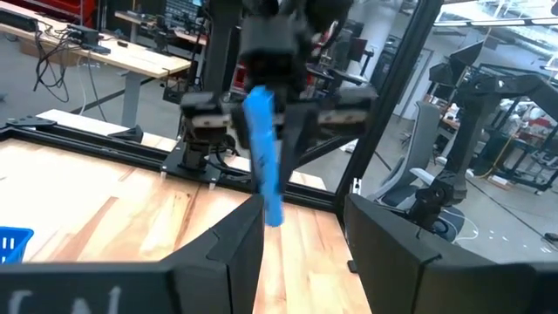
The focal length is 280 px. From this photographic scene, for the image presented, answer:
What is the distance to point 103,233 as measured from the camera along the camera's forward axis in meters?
0.43

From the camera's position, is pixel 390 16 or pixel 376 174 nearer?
pixel 376 174

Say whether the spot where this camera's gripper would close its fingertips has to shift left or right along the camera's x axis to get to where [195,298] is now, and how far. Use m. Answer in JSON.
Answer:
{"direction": "left", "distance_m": 0.023}

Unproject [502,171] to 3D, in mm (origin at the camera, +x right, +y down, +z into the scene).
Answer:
(3742, 201, 4722)

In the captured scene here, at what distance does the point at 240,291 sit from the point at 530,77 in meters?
0.79

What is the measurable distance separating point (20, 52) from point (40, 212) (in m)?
4.30

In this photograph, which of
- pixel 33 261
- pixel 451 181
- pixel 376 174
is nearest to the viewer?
pixel 33 261

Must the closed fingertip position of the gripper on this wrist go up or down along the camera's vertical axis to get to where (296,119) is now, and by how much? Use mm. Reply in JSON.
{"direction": "up", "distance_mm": 54}

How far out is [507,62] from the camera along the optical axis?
4.58 metres

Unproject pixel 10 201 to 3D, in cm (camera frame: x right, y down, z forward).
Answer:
(-41.8, 6.4, 43.1)

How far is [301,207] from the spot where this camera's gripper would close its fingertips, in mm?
588

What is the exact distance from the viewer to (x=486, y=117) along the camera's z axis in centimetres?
64.4

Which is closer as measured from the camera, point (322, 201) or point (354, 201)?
point (354, 201)

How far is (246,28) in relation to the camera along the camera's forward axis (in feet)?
0.79

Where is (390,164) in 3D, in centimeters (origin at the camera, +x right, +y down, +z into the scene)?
(149.1, 6.7, 386.4)

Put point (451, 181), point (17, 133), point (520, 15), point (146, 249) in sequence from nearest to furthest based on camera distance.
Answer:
point (146, 249) < point (17, 133) < point (451, 181) < point (520, 15)

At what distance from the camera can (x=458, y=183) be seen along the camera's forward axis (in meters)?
0.68

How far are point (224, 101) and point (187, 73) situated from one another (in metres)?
2.18

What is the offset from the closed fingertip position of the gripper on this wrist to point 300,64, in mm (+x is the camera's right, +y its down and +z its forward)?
(7, -106, 149)

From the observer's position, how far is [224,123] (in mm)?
282

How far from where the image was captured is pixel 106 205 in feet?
1.60

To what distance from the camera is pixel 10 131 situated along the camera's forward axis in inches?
22.25

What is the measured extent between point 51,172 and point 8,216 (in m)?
0.13

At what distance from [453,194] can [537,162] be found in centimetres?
559.4

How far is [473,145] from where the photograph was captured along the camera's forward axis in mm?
663

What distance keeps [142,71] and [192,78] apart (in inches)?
25.02

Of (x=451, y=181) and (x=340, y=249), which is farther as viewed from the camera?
(x=451, y=181)
